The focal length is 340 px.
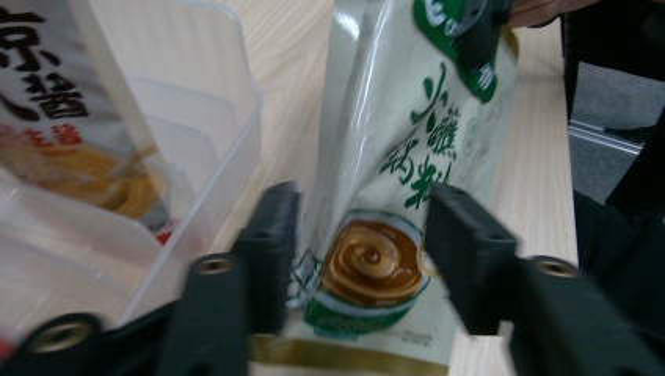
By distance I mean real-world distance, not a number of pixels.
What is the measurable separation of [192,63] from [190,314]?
0.196 m

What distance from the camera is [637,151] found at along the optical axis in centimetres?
110.9

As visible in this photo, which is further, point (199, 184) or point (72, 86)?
point (199, 184)

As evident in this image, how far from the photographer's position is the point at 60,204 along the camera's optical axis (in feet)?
0.461

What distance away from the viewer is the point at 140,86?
0.238 metres

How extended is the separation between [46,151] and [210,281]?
0.108m

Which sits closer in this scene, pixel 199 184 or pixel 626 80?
pixel 199 184

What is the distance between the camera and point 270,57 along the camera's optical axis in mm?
316

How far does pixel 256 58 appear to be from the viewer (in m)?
0.313

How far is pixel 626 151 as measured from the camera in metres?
1.110

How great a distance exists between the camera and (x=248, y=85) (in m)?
0.210

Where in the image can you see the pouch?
(392, 157)

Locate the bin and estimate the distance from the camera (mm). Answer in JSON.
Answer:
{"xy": [236, 101], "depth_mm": 222}

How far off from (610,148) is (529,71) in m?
1.084

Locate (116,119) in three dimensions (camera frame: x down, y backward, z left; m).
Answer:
(-0.024, -0.119, 0.076)

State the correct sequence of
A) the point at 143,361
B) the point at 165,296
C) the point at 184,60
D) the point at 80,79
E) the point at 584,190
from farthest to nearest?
the point at 584,190 → the point at 184,60 → the point at 165,296 → the point at 80,79 → the point at 143,361

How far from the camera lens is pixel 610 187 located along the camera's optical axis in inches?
40.21

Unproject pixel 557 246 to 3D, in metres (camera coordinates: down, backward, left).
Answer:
(0.036, -0.207, -0.138)

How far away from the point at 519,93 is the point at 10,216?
382mm
